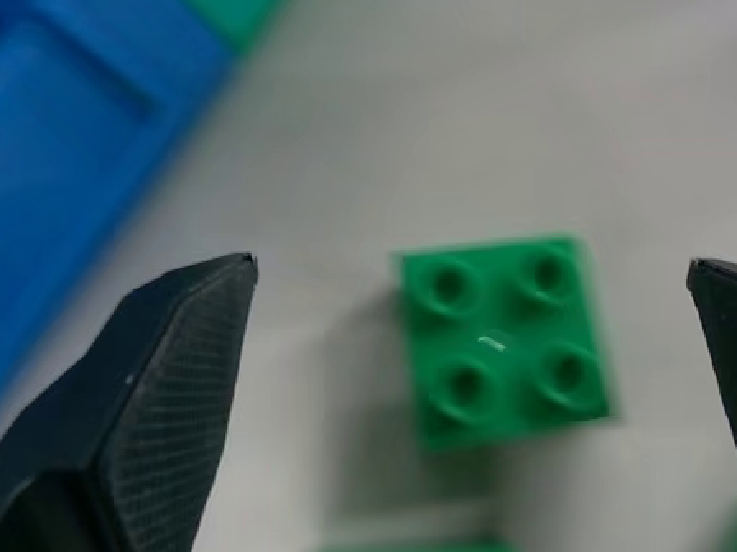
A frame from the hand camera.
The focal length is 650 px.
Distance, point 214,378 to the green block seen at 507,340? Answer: 47 mm
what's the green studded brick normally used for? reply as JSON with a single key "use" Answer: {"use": "snapping together with other bricks to build toy models"}
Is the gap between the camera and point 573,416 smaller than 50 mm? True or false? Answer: false
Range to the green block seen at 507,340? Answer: 105 mm
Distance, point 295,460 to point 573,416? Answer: 48 mm
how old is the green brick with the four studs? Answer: Can't tell from a photo
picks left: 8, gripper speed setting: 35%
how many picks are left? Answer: There are 8 picks left.
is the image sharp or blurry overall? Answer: Fairly blurry overall
